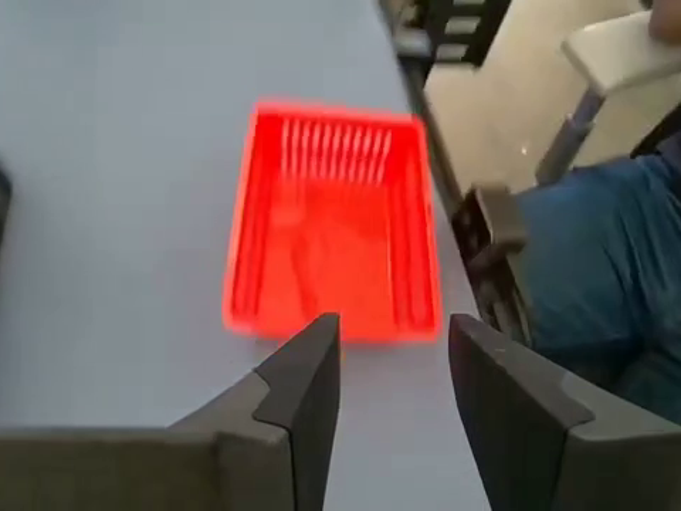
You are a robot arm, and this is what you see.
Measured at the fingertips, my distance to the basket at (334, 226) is 0.217 m.
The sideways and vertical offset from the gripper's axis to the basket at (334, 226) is 0.022 m left and 0.032 m down.
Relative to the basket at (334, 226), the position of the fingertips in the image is lower.
